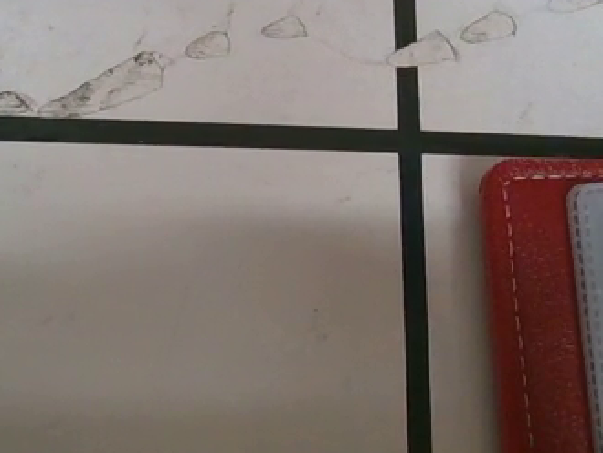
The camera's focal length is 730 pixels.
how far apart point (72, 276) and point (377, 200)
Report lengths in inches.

2 inches

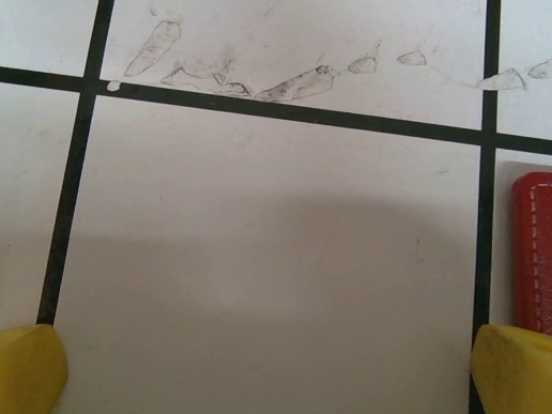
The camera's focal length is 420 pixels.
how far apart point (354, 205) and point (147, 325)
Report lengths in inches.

2 inches

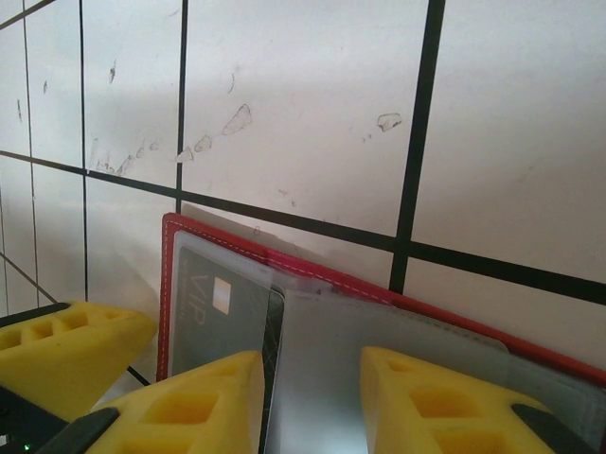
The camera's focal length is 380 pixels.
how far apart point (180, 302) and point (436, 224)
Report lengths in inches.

4 inches

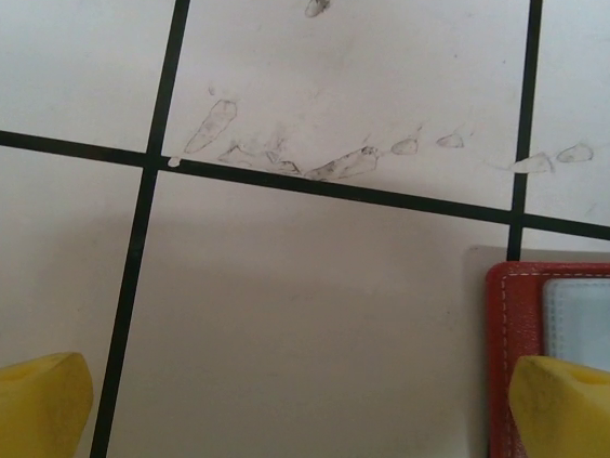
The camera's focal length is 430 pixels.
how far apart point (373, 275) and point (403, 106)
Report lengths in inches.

2 inches

